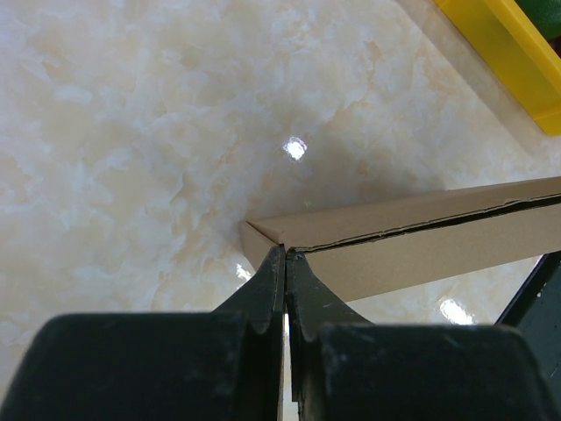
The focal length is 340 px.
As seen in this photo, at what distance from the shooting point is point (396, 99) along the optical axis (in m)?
0.323

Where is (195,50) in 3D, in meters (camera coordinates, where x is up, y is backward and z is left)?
(0.132, -0.280, 0.074)

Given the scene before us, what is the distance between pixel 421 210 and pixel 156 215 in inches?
7.61

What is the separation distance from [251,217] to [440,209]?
0.151 meters

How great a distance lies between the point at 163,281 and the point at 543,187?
270 mm

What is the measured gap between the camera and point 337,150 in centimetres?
30.7

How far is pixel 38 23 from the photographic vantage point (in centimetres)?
25.3

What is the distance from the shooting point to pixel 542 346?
1.144 ft

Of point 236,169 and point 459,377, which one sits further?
point 236,169

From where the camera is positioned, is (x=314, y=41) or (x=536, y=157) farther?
(x=536, y=157)

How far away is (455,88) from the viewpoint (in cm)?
34.0

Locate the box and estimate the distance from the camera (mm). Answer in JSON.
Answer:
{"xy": [412, 238], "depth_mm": 166}

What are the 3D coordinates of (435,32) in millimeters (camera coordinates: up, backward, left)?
(177, -336, -149)

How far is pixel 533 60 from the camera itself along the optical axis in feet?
0.977

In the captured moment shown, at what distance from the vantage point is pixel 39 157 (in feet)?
0.821

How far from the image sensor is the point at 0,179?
244mm

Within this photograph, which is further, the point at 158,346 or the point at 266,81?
the point at 266,81

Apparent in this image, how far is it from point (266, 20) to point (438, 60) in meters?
0.174
